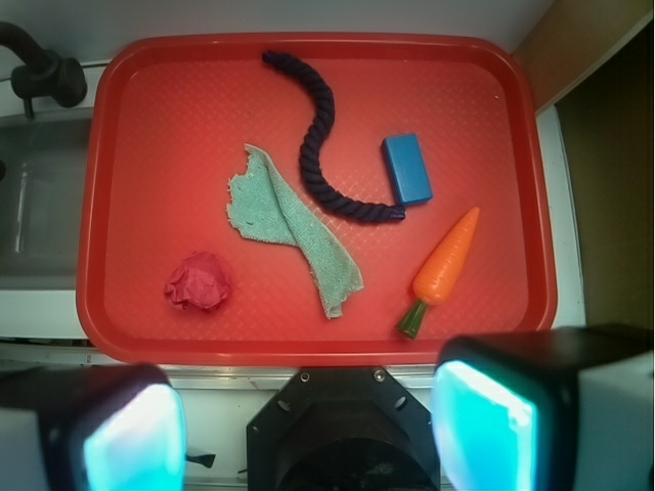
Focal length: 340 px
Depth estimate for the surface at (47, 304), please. 29.0 centimetres from the camera.
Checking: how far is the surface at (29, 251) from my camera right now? I'd estimate 30.2 centimetres.
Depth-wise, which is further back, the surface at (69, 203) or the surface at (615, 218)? I'd go with the surface at (69, 203).
